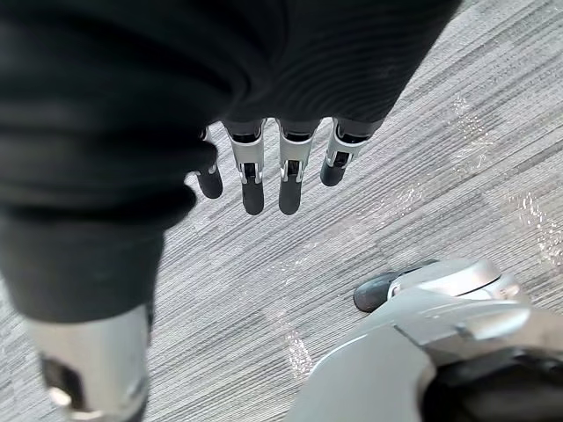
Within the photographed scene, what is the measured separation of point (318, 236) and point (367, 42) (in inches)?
21.16

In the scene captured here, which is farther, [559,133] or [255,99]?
[559,133]

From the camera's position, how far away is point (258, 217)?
0.635 metres

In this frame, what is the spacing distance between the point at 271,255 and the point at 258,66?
1.890 feet

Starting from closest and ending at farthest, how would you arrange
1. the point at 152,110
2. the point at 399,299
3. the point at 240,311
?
the point at 152,110
the point at 399,299
the point at 240,311

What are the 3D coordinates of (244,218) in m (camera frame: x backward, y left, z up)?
(-0.649, 0.070, 0.005)

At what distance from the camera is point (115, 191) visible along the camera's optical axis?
1.82 inches

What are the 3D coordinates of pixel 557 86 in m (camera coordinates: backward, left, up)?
(-0.452, -0.497, 0.235)

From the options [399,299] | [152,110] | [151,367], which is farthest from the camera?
[151,367]

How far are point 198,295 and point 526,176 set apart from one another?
2.385 feet

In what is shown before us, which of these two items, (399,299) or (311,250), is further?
(311,250)

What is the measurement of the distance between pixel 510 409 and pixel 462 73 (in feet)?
2.035

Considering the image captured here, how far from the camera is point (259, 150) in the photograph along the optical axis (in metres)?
0.138

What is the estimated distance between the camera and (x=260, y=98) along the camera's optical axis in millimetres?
62

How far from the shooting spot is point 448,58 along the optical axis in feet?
1.696

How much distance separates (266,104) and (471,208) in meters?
0.554

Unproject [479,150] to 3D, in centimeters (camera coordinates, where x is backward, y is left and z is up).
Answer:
(-48.8, -37.8, 12.8)

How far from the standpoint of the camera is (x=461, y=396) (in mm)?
83

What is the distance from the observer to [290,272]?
59.5cm

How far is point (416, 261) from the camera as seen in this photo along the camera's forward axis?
510 millimetres

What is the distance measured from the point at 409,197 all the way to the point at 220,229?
434 mm

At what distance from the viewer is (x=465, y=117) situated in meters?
0.499

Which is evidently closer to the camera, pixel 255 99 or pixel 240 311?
pixel 255 99
